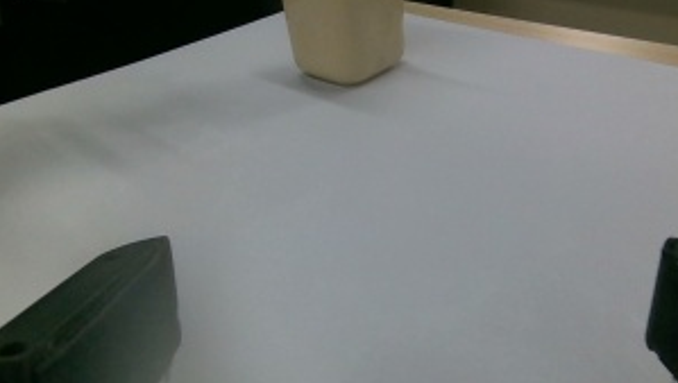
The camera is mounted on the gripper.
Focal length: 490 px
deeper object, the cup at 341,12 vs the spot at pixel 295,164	The cup at 341,12.
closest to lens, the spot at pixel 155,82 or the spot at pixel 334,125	The spot at pixel 334,125.
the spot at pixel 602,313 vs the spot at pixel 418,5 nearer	The spot at pixel 602,313.
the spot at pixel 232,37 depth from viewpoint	601 millimetres.
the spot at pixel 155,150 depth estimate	383 millimetres.
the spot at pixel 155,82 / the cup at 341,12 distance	221 millimetres.
